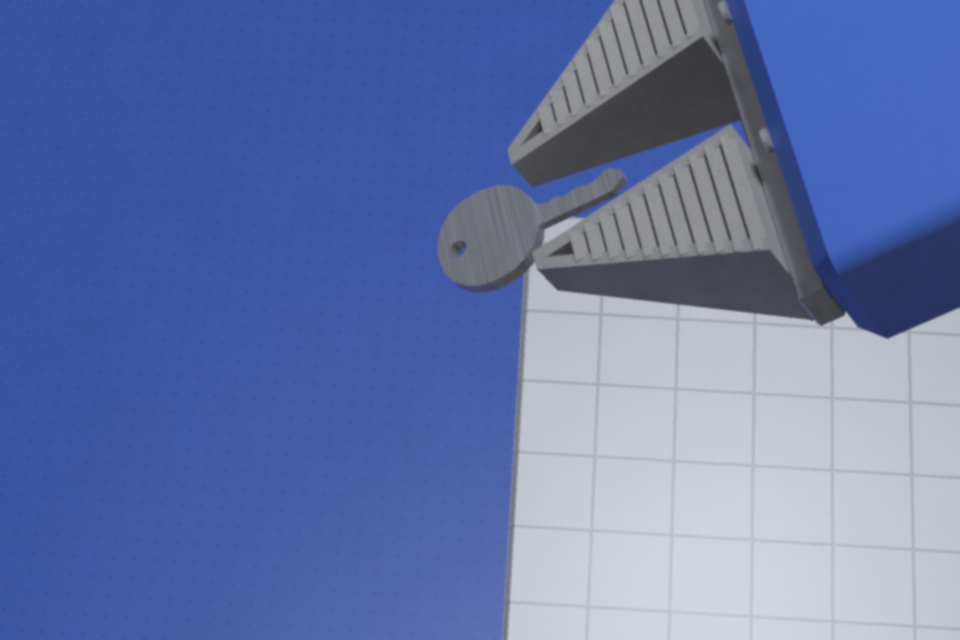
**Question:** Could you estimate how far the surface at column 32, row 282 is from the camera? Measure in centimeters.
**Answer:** 161.3 centimeters.

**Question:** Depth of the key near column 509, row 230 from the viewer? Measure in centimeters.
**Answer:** 49.1 centimeters.

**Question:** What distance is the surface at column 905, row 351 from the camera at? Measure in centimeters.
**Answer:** 82.8 centimeters.

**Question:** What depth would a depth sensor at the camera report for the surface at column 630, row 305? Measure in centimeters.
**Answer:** 83.5 centimeters.

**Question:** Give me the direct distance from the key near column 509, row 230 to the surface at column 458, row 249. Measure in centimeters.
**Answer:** 1.4 centimeters.

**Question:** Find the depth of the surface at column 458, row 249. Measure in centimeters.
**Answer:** 49.9 centimeters.

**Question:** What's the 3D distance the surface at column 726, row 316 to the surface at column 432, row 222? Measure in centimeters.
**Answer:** 81.2 centimeters.

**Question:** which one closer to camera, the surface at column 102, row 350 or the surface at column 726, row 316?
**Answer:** The surface at column 726, row 316.

